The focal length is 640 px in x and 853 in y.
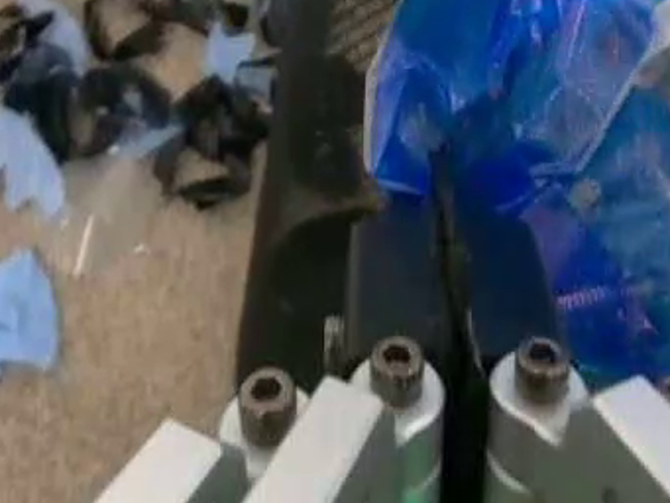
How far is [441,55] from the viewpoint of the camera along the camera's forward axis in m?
0.12

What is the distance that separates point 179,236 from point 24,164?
92 mm

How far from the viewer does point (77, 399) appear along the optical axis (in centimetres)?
33.2

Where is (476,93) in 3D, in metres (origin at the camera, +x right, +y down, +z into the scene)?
(0.026, -0.022, 0.116)

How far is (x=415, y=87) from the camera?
0.12 meters

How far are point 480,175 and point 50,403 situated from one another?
0.27 metres

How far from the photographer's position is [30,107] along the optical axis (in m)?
0.39

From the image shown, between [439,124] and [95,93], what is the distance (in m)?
0.35

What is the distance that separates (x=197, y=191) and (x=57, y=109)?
0.303ft

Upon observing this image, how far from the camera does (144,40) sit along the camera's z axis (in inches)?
17.96

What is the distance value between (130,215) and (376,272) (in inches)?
12.44

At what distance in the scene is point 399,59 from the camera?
123mm

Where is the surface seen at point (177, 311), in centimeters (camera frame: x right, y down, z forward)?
(-8.9, 2.5, 37.4)

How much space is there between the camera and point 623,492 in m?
0.07

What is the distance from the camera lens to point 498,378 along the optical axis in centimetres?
8.7

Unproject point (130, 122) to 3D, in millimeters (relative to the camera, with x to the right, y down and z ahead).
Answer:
(-133, -64, 422)

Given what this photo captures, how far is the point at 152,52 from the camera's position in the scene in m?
0.46

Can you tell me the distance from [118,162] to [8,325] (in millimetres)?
107
